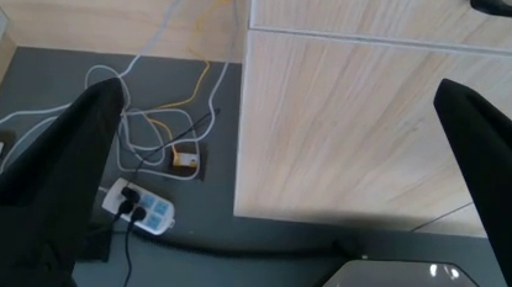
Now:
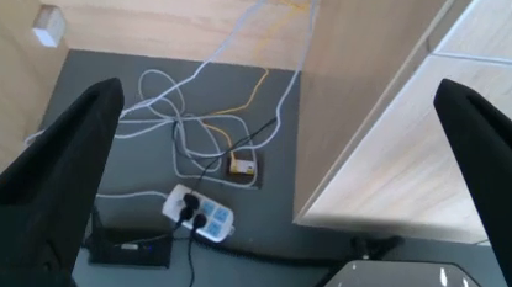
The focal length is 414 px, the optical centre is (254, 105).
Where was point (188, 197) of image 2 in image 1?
[126, 191]
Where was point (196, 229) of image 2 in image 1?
[135, 222]
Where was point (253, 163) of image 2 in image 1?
[196, 155]
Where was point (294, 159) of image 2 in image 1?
[236, 151]
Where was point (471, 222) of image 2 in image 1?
[396, 208]
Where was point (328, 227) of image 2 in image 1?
[267, 218]
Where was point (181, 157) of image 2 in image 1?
[125, 151]
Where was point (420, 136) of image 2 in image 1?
[293, 117]
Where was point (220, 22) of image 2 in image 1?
[158, 16]
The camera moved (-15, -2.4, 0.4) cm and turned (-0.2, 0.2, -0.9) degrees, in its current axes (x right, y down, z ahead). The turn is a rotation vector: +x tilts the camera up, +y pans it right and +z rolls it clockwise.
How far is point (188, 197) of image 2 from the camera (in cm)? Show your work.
Match in image 1: (126, 191)
Lens distortion: small
Without the rotation = (126, 191) rotated by (0.2, -0.2, 0.9) degrees = (123, 188)
Shift in x = 123 - 188 = -65 px
Pixels from centre = 123 - 254 = -131 px
Depth = (focal length × move right - pixels from centre × move ahead) / shift = (414 × (-15) - (-131) × 0.4) / (-65) = (-6210 - (-52.4)) / (-65) = -6157.6 / (-65) = 94.7 cm
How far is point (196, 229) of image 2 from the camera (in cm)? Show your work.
Match in image 1: (135, 222)
Lens distortion: small
Without the rotation = (135, 222) rotated by (0.2, -0.2, 0.9) degrees = (132, 219)
Shift in x = 132 - 196 = -64 px
Pixels from centre = 132 - 254 = -122 px
Depth = (focal length × move right - pixels from centre × move ahead) / shift = (414 × (-15) - (-122) × 0.4) / (-64) = (-6210 - (-48.8)) / (-64) = -6161.2 / (-64) = 96.3 cm
